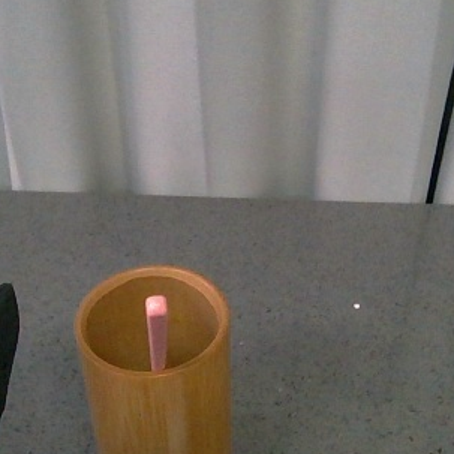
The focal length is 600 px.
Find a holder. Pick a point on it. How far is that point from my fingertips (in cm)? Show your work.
Where the fingertips would meet: at (251, 301), depth ~ 10.0 cm
Holder: at (153, 399), depth ~ 28.1 cm
Ahead = object depth - fingertip depth = 28.1 - 10.0 = 18.1 cm
Right of the fingertips ~ -3.2 cm
Down from the fingertips ~ 8.7 cm
Distance = sqrt(ahead**2 + right**2 + down**2) = sqrt(18.1**2 + (-3.2)**2 + 8.7**2) = 20.3 cm
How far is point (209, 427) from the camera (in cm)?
30.8
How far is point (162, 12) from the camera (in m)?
0.539
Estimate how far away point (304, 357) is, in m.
0.446
